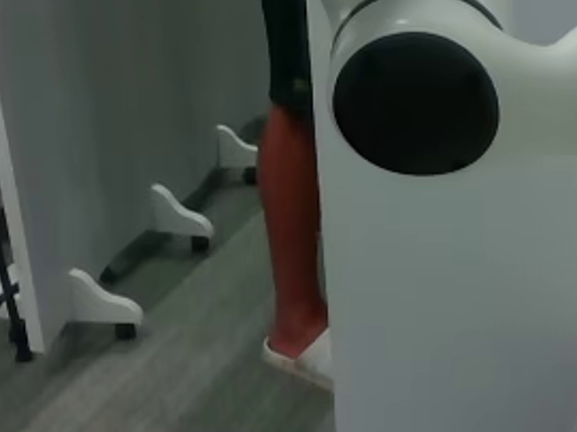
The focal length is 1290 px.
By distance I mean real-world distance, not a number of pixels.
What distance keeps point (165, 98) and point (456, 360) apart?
1606 mm

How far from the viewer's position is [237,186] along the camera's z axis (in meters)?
2.71

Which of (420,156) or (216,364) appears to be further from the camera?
(216,364)

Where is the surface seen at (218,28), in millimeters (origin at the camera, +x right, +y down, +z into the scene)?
(-142, -379, 2599)

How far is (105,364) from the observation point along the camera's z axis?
6.968ft

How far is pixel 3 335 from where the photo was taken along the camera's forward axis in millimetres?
2207

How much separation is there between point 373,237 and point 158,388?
119.6cm

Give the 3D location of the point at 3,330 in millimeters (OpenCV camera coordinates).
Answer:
(-486, 196, 2224)

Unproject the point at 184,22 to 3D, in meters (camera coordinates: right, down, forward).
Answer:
(-0.200, -0.372, 2.468)

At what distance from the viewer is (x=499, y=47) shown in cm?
44.1

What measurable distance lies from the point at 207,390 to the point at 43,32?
62.5 centimetres

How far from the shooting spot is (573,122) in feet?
1.46

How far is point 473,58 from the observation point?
1.429 feet

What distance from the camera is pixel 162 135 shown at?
2478mm

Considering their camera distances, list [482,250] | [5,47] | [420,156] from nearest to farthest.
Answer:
[420,156]
[482,250]
[5,47]

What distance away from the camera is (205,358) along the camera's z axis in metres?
2.12

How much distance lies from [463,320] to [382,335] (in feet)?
0.22

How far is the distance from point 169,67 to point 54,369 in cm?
64.7

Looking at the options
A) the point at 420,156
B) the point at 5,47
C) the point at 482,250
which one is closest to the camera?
the point at 420,156

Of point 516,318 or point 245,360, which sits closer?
point 516,318

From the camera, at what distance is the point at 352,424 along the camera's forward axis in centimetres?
100.2

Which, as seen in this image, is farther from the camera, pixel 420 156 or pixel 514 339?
pixel 514 339

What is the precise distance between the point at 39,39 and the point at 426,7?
1681 millimetres
